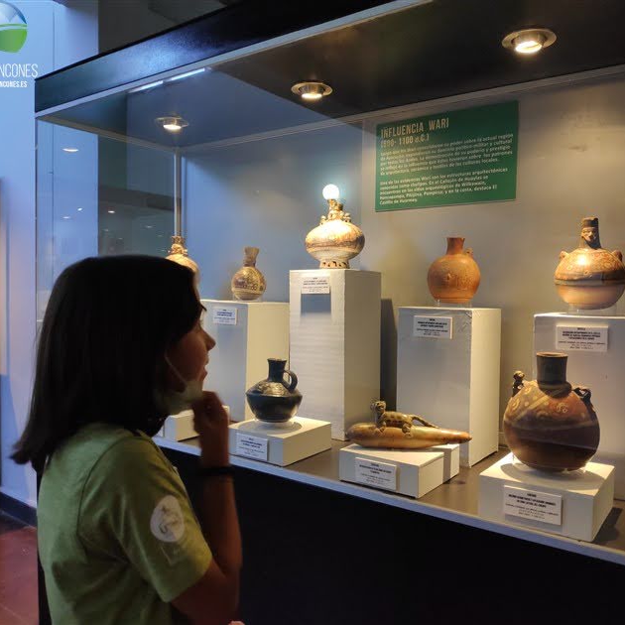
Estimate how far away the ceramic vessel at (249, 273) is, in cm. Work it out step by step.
Edges: (248, 246), (248, 301)
Actual size ≈ 20.9 cm
Size in pixels = 301 − 246 = 55 px
Focal length ≈ 580 px
Depth = focal length × actual size / size in pixels = 580 × 20.9 / 55 = 220.4 cm
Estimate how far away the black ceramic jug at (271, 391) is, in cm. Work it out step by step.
Edges: (273, 358), (273, 423)
Actual size ≈ 20.1 cm
Size in pixels = 423 − 358 = 65 px
Depth = focal length × actual size / size in pixels = 580 × 20.1 / 65 = 179.4 cm
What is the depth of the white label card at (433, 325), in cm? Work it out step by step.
Edges: (412, 325), (453, 328)
Actual size ≈ 12.2 cm
Size in pixels = √((453 − 412)² + (328 − 325)²) = 41 px
Depth = focal length × actual size / size in pixels = 580 × 12.2 / 41 = 172.6 cm
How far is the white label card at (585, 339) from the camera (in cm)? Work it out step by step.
Edges: (555, 337), (608, 339)
Actual size ≈ 13.3 cm
Size in pixels = √((608 − 555)² + (339 − 337)²) = 53 px
Depth = focal length × actual size / size in pixels = 580 × 13.3 / 53 = 145.5 cm
